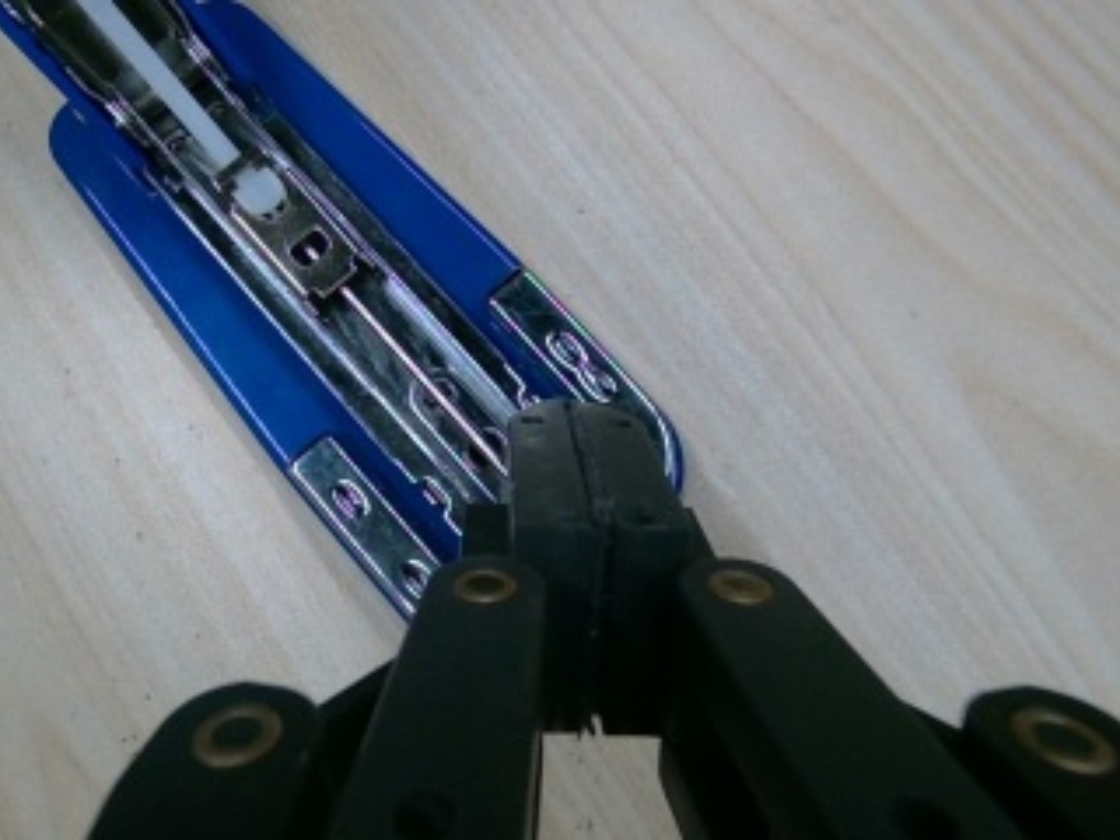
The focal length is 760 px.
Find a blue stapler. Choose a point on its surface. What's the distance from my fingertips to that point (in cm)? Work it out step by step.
Where the fingertips would meet: at (563, 463), depth ≈ 11.2 cm
Blue stapler: at (376, 334), depth ≈ 13.0 cm
Ahead = object depth - fingertip depth = 13.0 - 11.2 = 1.8 cm
Right of the fingertips ≈ -3.0 cm
Down from the fingertips ≈ -2.1 cm
Straight-line distance = sqrt(ahead^2 + right^2 + down^2) = sqrt(1.8^2 + (-3.0)^2 + (-2.1)^2) = 4.1 cm
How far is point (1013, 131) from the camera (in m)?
0.15
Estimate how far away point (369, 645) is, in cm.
13.5
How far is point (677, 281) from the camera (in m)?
0.15
